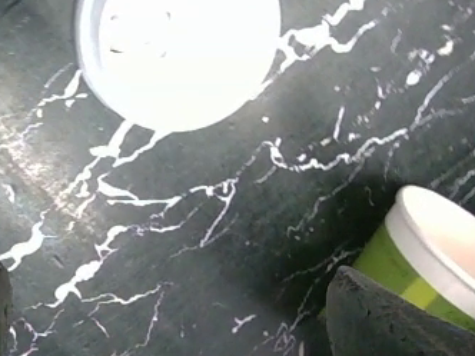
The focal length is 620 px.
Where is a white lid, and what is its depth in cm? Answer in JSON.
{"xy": [176, 22], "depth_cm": 25.5}
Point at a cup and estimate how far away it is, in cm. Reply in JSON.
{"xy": [438, 258], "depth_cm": 27.4}
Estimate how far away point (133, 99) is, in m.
0.267
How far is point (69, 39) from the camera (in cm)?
26.1
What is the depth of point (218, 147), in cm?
30.5
